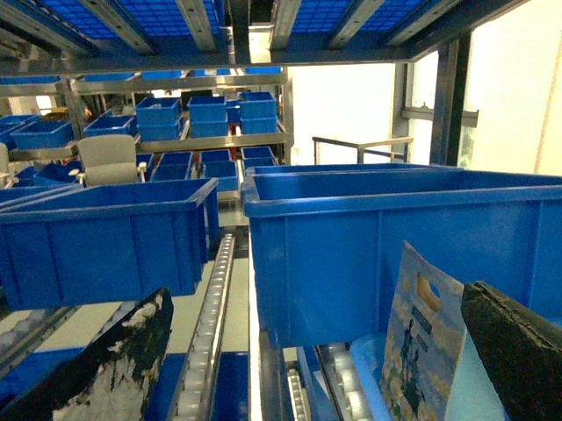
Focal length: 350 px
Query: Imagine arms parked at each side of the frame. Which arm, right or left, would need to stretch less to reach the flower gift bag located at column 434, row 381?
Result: right
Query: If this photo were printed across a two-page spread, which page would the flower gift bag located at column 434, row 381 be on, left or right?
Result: right
